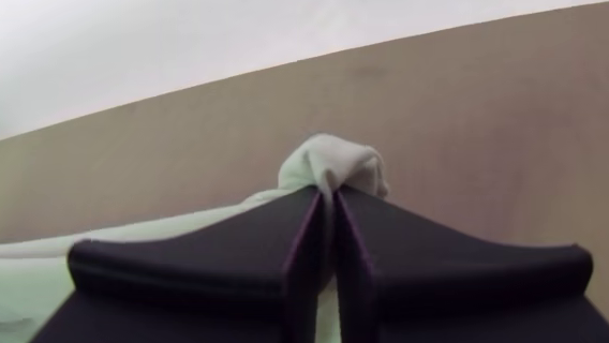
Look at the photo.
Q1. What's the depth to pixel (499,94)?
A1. I'd estimate 10.5 in.

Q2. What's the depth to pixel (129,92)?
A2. I'd estimate 17.9 in.

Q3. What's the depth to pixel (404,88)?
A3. I'd estimate 12.0 in.

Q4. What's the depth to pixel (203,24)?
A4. I'd estimate 14.6 in.

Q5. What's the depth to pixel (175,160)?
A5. I'd estimate 13.9 in.

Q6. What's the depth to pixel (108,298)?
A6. I'd estimate 1.7 in.

